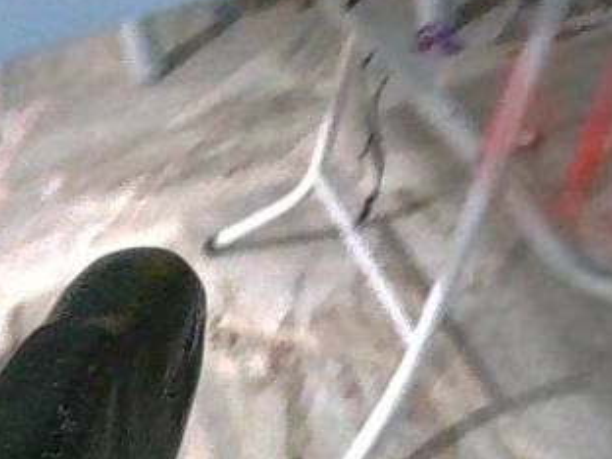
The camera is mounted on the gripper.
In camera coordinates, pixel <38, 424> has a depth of 7 centimetres.
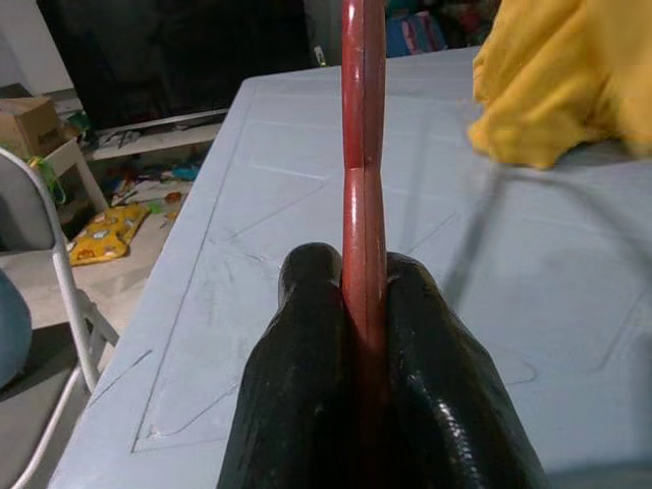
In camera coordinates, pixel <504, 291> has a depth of 21 centimetres.
